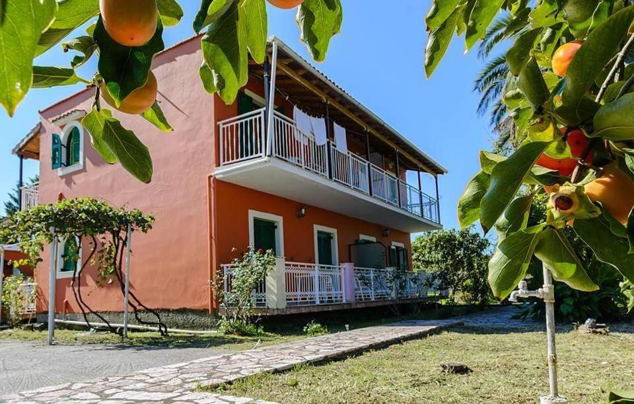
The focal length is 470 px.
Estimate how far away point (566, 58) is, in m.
0.98
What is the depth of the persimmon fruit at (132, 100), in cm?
78.1
